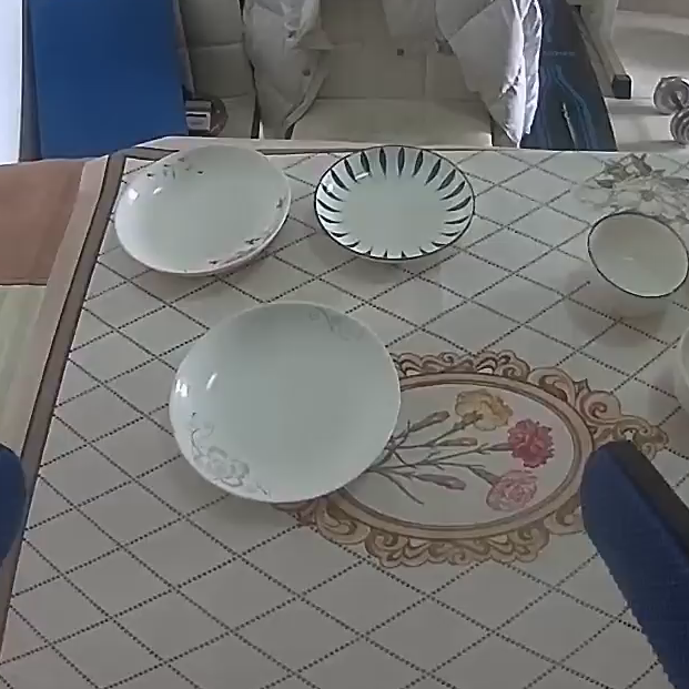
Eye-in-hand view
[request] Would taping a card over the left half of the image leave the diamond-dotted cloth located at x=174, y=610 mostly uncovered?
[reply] no
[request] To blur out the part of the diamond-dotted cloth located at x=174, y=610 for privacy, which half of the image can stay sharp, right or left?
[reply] right
